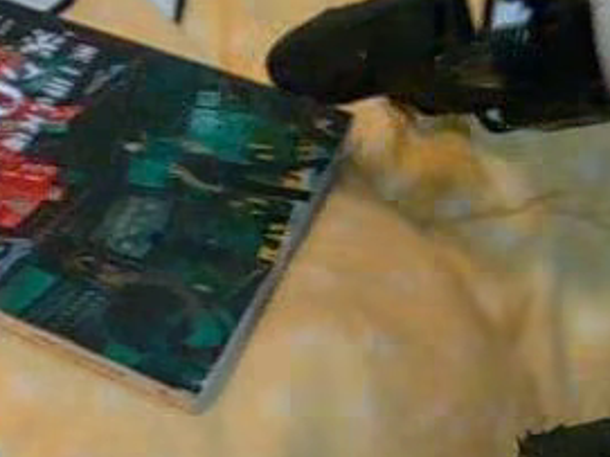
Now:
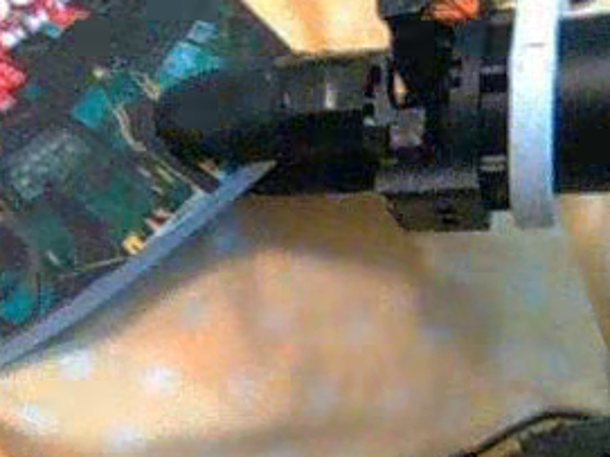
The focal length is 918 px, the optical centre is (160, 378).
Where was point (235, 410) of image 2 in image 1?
out of view
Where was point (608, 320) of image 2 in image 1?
hidden
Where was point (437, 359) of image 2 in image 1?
out of view
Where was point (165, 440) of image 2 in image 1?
out of view
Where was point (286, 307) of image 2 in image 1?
out of view
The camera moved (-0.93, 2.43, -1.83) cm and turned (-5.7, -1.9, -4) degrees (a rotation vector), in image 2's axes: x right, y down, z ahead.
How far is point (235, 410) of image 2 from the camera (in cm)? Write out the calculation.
Match in image 1: out of view, so can't triangulate
Estimated depth ≈ 31.0 cm
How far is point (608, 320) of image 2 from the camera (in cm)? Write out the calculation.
Match in image 1: hidden, so can't triangulate
Estimated depth ≈ 35.3 cm
